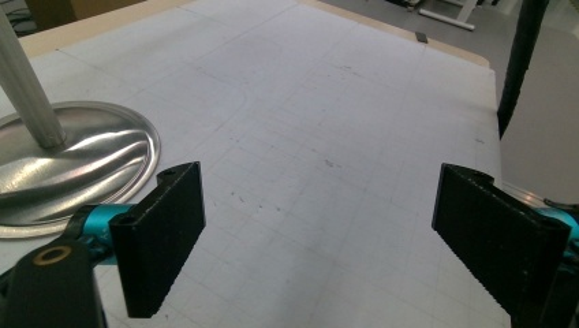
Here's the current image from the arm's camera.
**Point (234, 134) is how far from the camera, in inches?**
11.4 in

**Is point (538, 125) nearer the camera than point (234, 192), or is it the reverse?**
Point (234, 192)

**Taking depth into account, what's the distance between point (317, 204) and point (538, 125), in inches?**
81.4 in

**Point (58, 21) and point (317, 204): which one is nearer to the camera?**
Point (317, 204)

